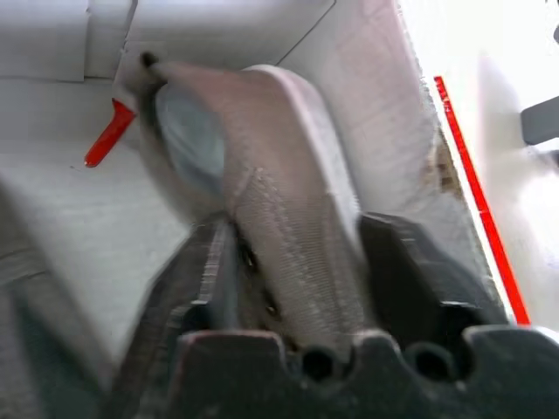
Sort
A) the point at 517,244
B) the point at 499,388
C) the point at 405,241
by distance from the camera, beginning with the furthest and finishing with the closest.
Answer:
the point at 517,244 → the point at 405,241 → the point at 499,388

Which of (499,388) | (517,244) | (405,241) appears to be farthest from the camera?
(517,244)

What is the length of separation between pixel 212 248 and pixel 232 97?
4.6 cm

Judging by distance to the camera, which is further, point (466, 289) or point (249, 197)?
point (249, 197)

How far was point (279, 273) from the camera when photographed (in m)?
0.085

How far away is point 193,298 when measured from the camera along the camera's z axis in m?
0.062

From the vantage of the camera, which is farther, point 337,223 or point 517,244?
point 517,244

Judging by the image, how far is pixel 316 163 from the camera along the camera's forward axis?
8.9 centimetres

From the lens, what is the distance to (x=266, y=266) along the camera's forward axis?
0.087 meters

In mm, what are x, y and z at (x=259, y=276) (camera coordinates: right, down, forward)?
(-4, 17, 88)

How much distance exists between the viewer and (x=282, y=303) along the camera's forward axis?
0.283 ft

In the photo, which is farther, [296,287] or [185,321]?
[296,287]

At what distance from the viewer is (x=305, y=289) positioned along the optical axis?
0.084 m

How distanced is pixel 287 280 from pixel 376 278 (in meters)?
0.021

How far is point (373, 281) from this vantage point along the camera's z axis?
8.0 cm

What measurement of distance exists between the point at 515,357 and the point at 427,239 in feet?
0.095

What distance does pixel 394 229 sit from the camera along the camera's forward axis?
0.080 metres

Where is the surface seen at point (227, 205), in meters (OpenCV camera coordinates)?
(-0.013, -0.001, 0.097)

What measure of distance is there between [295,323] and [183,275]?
33 mm

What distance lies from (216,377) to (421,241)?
2.02 inches

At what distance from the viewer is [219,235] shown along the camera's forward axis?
0.079m

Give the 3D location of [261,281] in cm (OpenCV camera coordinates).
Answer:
(-0.3, 1.9, 8.9)
